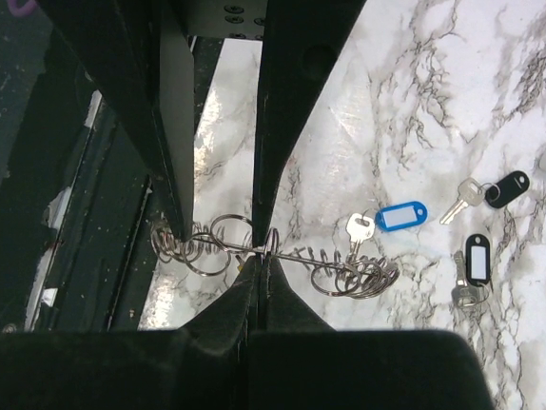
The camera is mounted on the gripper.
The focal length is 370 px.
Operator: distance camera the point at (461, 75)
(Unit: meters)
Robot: Looks like 0.360 meters.
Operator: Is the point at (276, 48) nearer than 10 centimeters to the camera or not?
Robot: Yes.
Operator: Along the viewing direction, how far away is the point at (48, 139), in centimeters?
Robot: Close to 34.3 centimeters.
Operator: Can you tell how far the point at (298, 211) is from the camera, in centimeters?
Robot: Approximately 34.2 centimeters.
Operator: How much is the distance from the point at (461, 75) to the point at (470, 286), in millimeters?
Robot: 202 millimeters or so.
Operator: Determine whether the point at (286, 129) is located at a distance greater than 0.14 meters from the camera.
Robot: No.
